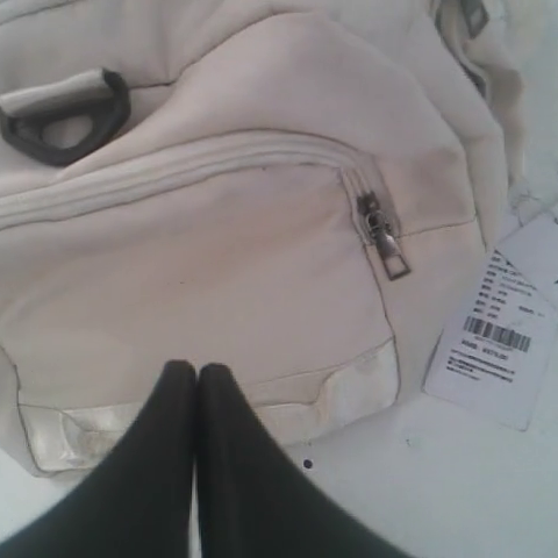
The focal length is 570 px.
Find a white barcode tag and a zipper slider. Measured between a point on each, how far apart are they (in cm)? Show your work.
White barcode tag: at (489, 365), depth ≈ 29.0 cm
Zipper slider: at (396, 264), depth ≈ 23.7 cm
Difference in the image plane ≈ 8.3 cm
Depth difference = 29.0 - 23.7 = 5.3 cm
Distance = sqrt(difference in the image plane^2 + depth difference^2) = sqrt(8.3^2 + 5.3^2) = 9.8 cm
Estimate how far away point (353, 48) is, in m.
0.176
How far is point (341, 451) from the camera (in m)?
0.295
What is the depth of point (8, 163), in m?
0.198
